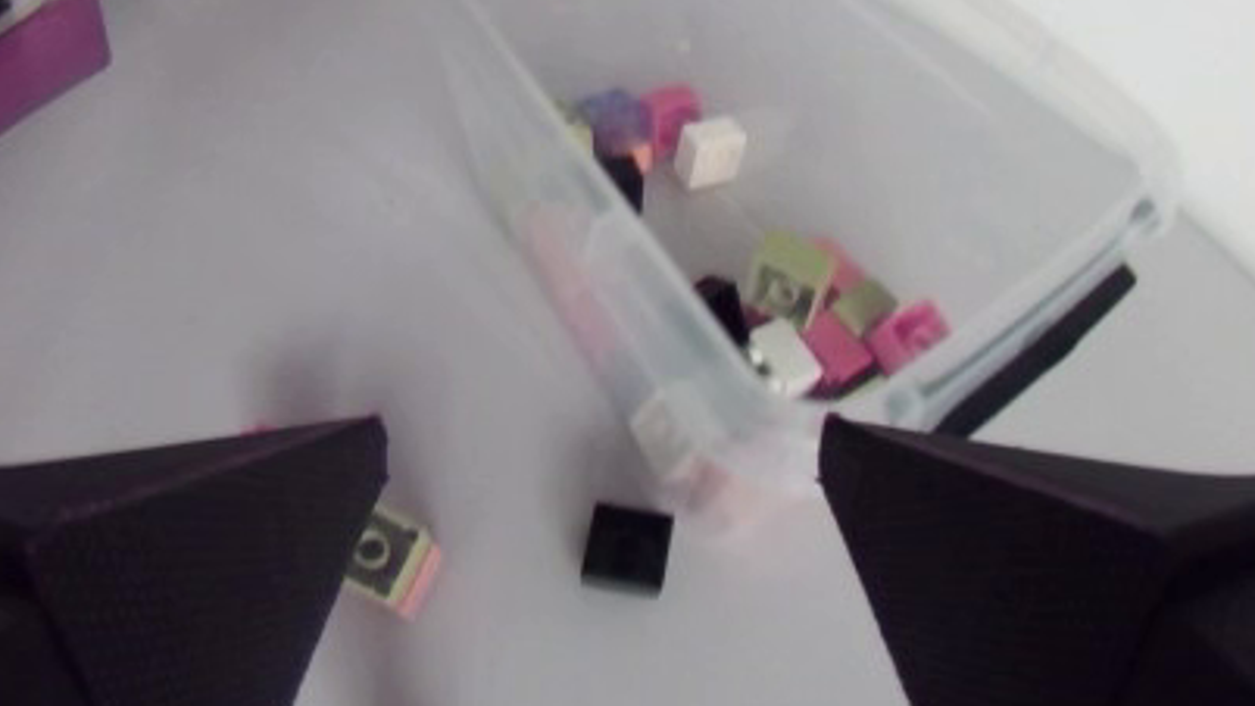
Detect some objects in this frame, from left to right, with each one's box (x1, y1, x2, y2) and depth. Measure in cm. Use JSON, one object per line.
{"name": "purple toy block", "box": [578, 91, 656, 156], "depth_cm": 37.9}
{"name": "black toy block", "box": [581, 503, 674, 597], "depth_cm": 25.9}
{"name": "pink toy block", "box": [640, 84, 702, 159], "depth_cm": 40.2}
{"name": "white toy block", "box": [674, 116, 746, 191], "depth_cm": 38.4}
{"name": "black toy block", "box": [696, 275, 749, 347], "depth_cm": 32.1}
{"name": "green toy block", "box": [743, 231, 837, 328], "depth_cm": 29.6}
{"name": "white toy block", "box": [749, 319, 821, 397], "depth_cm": 30.1}
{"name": "pink toy block", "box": [802, 312, 874, 394], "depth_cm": 30.0}
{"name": "green toy block", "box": [830, 278, 899, 337], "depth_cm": 31.5}
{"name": "pink toy block", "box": [865, 300, 949, 375], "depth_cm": 29.6}

